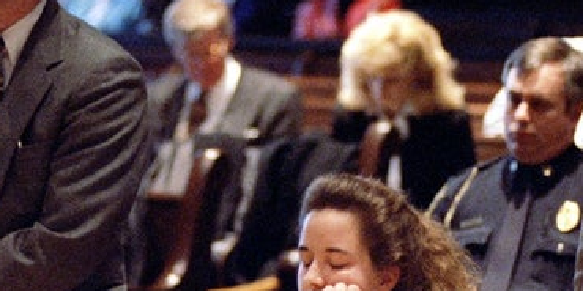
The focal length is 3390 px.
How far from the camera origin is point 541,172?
7861mm

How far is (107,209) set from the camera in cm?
513

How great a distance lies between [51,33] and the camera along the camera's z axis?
529 cm

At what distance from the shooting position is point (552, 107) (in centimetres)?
789

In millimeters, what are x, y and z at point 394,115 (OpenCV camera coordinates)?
(328, -95, 10785)

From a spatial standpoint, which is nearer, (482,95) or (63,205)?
(63,205)

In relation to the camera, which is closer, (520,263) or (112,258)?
(112,258)

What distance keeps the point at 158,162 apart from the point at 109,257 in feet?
19.9

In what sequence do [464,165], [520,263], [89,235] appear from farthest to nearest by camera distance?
[464,165], [520,263], [89,235]

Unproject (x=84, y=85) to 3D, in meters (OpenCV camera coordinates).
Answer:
(-0.32, -0.09, 5.19)

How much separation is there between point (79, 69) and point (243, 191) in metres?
5.45

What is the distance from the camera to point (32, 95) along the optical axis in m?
5.17

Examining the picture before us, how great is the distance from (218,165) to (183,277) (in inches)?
13.9

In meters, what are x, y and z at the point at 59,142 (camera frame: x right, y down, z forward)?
(-0.35, 0.00, 5.18)

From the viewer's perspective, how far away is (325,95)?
1425cm

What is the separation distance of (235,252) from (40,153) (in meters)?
5.43

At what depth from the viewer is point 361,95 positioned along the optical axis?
36.0 feet

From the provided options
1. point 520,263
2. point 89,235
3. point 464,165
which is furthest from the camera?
point 464,165

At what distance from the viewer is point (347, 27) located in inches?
596

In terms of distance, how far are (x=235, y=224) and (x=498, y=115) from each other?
1.44 metres

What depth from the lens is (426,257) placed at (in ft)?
17.3

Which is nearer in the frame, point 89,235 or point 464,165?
point 89,235

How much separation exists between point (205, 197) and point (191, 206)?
49 mm
